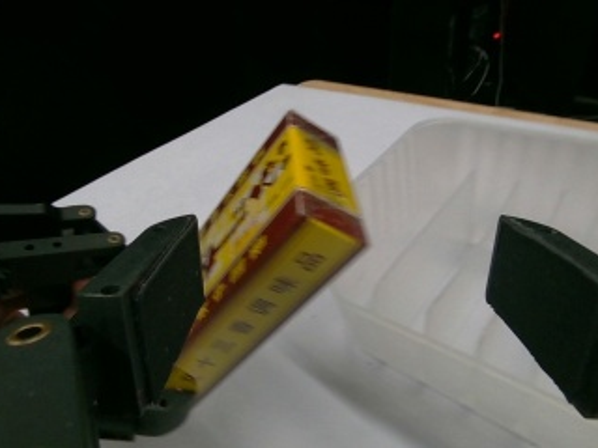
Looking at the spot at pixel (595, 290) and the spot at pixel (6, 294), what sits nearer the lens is the spot at pixel (595, 290).
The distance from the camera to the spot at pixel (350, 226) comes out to 4.3 inches.
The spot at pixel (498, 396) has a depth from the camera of 6.9 inches.
